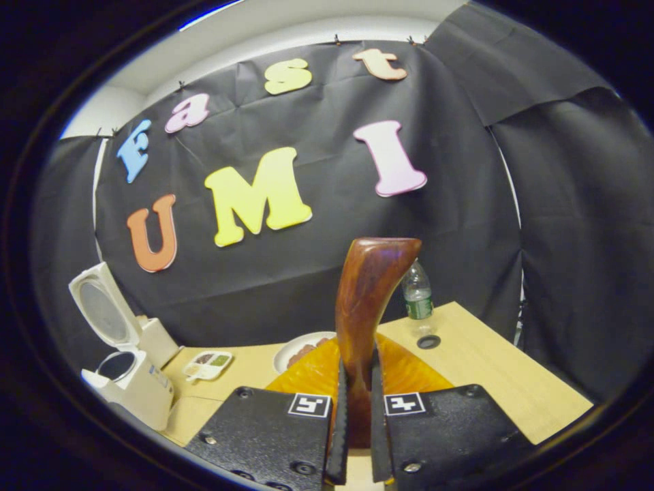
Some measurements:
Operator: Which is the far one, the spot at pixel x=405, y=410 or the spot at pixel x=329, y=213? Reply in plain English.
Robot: The spot at pixel x=329, y=213 is deeper.
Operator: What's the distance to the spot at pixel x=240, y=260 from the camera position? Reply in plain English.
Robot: I'd say 685 millimeters.
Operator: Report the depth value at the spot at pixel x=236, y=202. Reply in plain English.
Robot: Looks like 684 millimeters.
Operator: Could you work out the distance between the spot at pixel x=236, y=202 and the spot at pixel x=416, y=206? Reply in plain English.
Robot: Just about 585 millimeters.
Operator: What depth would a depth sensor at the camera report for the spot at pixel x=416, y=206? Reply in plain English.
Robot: It's about 627 millimeters away.
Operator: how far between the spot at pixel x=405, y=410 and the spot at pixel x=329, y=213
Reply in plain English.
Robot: 636 millimeters
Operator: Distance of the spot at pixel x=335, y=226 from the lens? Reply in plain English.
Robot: Depth: 660 millimeters.
